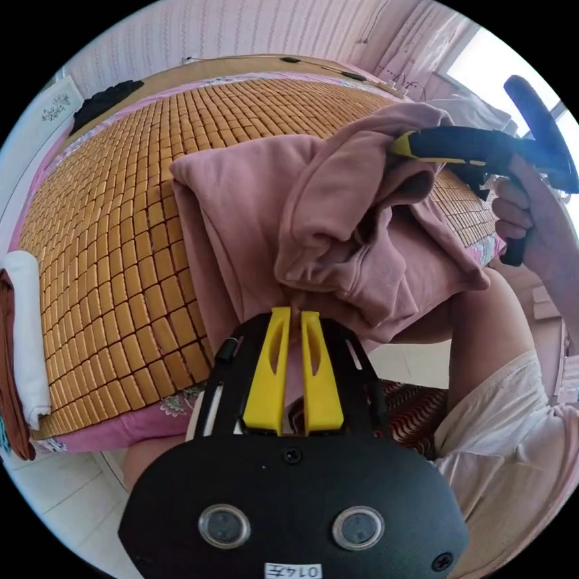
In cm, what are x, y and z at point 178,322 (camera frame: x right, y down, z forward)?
(-12.8, 3.6, 19.4)

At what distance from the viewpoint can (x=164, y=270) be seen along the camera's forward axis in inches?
8.25

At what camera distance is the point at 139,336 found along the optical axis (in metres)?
0.182

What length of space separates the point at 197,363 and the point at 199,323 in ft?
0.144

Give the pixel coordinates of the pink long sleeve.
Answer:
[257, 201]

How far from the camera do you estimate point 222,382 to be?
7.2 cm

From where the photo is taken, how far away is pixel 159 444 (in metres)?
0.166

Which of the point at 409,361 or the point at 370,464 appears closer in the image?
the point at 370,464

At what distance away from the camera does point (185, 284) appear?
8.19 inches

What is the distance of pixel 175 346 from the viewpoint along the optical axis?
0.186m

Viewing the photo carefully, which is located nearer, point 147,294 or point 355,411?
point 355,411

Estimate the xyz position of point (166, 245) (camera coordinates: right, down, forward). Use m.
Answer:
(-0.163, -0.061, 0.219)

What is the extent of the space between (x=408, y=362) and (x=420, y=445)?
2.369 feet

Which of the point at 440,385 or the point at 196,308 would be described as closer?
the point at 196,308

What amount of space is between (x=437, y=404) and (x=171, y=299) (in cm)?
52.9

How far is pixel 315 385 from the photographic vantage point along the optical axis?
7.1cm

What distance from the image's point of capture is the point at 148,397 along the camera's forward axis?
16.4cm

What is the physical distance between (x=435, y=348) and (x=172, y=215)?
1299 millimetres
